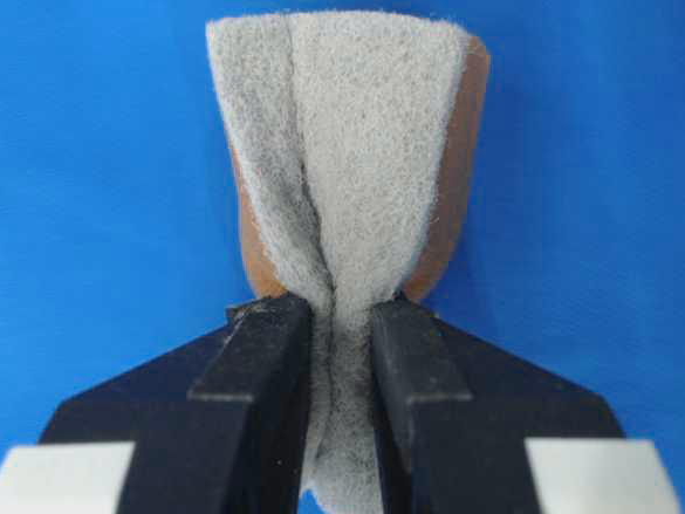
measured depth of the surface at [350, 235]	0.146 m.
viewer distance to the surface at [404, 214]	0.143 m.
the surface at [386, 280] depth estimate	0.143 m.
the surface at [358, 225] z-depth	0.145 m.
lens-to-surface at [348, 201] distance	0.146 m.
